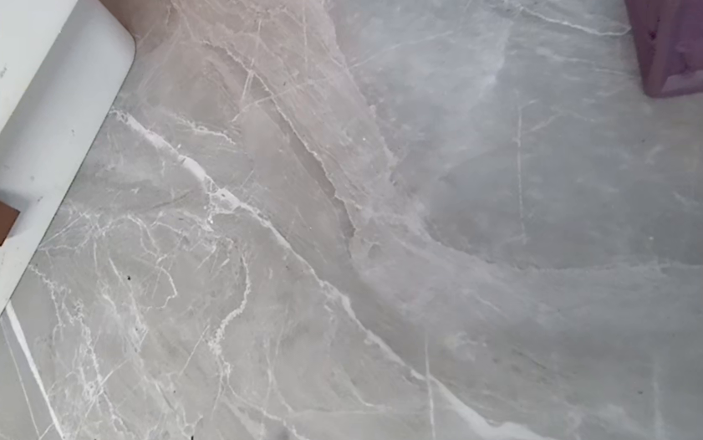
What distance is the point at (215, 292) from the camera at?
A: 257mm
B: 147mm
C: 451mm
A: 257mm
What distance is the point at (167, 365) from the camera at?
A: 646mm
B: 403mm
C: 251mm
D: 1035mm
C: 251mm
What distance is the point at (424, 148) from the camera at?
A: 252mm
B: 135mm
A: 252mm
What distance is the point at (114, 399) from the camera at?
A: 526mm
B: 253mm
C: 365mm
B: 253mm
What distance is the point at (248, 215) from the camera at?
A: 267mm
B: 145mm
A: 267mm
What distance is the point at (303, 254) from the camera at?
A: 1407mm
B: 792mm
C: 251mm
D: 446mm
C: 251mm
